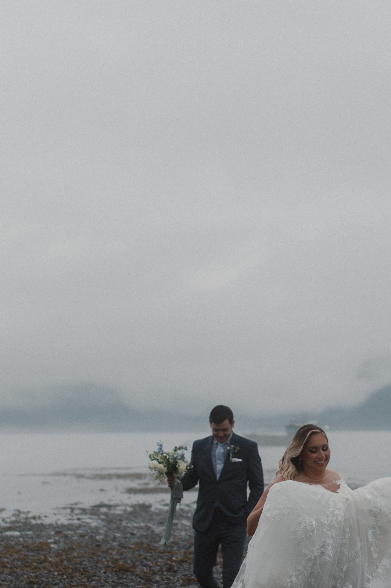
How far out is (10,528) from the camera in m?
33.5

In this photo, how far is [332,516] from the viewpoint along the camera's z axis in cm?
826

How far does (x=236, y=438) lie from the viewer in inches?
487

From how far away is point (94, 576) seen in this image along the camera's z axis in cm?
2062

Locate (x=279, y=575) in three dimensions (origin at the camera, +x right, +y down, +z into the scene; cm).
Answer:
(78, 264, 827)

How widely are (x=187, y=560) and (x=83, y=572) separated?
147 inches

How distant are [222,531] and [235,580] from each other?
2055 mm

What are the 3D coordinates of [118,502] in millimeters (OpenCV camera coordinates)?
(-4004, 11252, 48072)

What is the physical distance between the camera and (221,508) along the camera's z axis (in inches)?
484

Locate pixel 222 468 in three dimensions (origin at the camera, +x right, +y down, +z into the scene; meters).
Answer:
(0.38, 2.45, 12.32)

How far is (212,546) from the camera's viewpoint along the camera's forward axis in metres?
12.6

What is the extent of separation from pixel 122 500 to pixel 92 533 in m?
18.5

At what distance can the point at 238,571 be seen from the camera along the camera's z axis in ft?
38.8

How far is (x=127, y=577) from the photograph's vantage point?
67.4 feet

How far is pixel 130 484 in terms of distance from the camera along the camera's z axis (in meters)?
65.5
